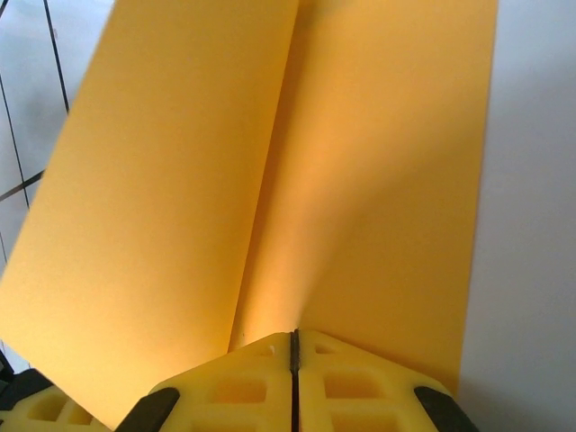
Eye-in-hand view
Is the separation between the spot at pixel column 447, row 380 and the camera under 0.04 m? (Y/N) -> N
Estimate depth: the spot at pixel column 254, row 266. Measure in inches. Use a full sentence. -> The spot at pixel column 254, row 266 is at a depth of 3.8 in.
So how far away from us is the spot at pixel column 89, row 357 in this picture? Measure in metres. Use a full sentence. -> The distance from the camera to the spot at pixel column 89, row 357 is 0.080 m.
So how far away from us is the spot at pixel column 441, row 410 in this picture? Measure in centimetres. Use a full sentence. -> The range from the camera to the spot at pixel column 441, row 410 is 5.6 cm.
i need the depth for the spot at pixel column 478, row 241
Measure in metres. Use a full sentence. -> Seen from the camera, the spot at pixel column 478, row 241 lies at a depth of 0.063 m.
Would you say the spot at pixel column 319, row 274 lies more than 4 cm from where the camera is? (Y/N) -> Y
